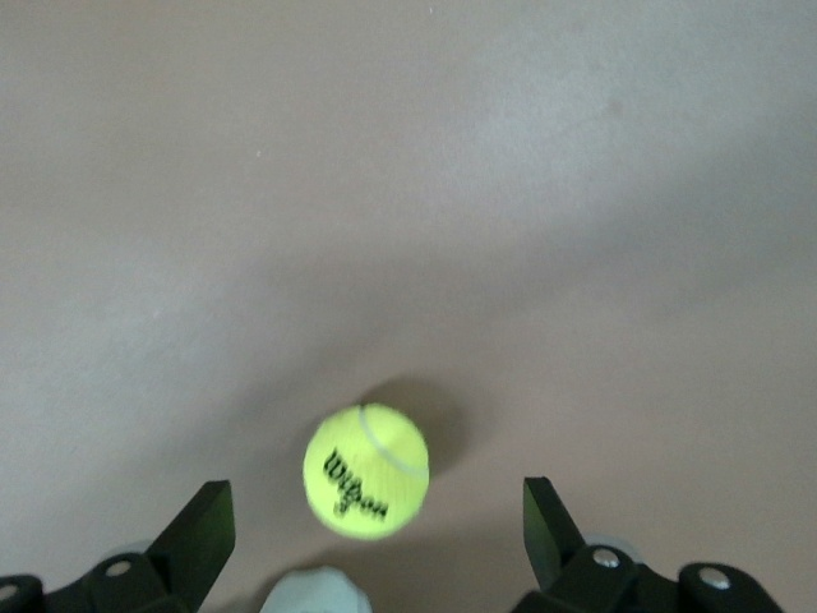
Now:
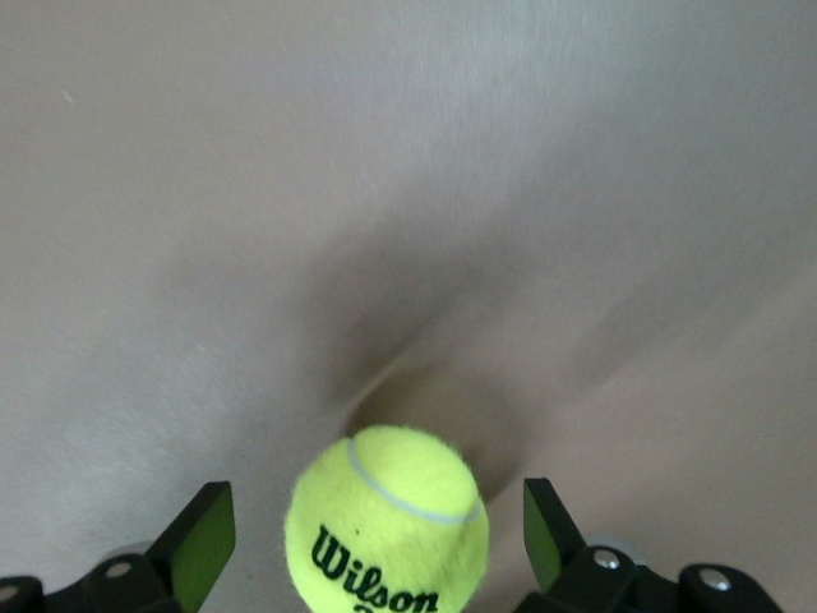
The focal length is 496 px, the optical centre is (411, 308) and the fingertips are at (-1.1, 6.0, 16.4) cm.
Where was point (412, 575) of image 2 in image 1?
[378, 489]
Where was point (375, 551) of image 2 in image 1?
[362, 468]
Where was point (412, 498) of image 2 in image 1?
[389, 448]
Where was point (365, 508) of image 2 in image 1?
[363, 445]
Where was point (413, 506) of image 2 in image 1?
[388, 452]
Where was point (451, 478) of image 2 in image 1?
[414, 445]
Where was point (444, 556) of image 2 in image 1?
[398, 485]
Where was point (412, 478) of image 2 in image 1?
[392, 437]
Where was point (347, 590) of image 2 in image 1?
[340, 487]
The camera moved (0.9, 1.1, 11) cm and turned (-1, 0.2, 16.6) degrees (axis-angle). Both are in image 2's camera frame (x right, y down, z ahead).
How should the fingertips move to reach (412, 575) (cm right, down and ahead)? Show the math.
Match in image 1: (378, 489)
Lens distortion: small
Without the rotation = (378, 489) rotated by (1, -0.2, -16.6) degrees = (428, 481)
Shift in y = 481 - 575 = -94 px
Pixels from centre = 481 - 308 = 173 px
Depth = (focal length * move down - pixels from centre * move ahead) / shift = (496 * 1.1 - 173 * 11) / (-94) = (545.6 - 1903) / (-94) = -1357.4 / (-94) = 14.4 cm
Right of the camera = (x - centre x) * depth / focal length = (412 - 411) * 14.4 / 496 = 0.0 cm
Down from the camera = (y - centre y) * depth / focal length = (575 - 308) * 14.4 / 496 = 7.8 cm
Offset = (right, down, depth) - fingertips = (0.0, 7.8, 14.4) - (-1.1, 6.0, 16.4) = (1.1, 1.8, -2.0) cm
Is that point where the fingertips would close? maybe
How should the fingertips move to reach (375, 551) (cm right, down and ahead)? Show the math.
Match in image 1: (362, 468)
Lens distortion: small
Without the rotation = (362, 468) rotated by (1, -0.2, -16.6) degrees = (407, 466)
Shift in y = 466 - 551 = -85 px
Pixels from centre = 466 - 308 = 158 px
Depth = (focal length * move down - pixels from centre * move ahead) / shift = (496 * 1.1 - 158 * 11) / (-85) = (545.6 - 1738) / (-85) = -1192.4 / (-85) = 14.0 cm
Right of the camera = (x - centre x) * depth / focal length = (375 - 411) * 14.0 / 496 = -1.0 cm
Down from the camera = (y - centre y) * depth / focal length = (551 - 308) * 14.0 / 496 = 6.9 cm
Offset = (right, down, depth) - fingertips = (-1.0, 6.9, 14.0) - (-1.1, 6.0, 16.4) = (0.1, 0.9, -2.4) cm
Is that point where the fingertips would close? yes
